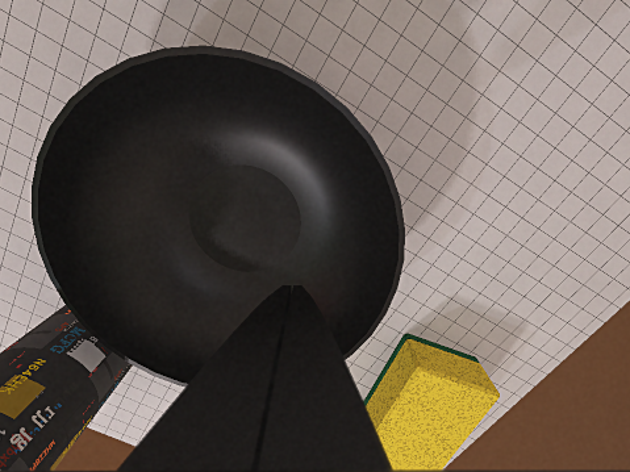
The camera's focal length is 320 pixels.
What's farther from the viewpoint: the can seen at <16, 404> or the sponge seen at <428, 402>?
The sponge.
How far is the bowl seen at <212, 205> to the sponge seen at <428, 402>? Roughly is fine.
20 centimetres.
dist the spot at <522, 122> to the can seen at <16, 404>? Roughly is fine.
31 centimetres.
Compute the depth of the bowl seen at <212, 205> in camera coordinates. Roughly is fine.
21 centimetres.
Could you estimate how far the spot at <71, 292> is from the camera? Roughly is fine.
18 centimetres.
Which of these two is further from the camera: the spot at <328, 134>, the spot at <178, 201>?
The spot at <178, 201>.
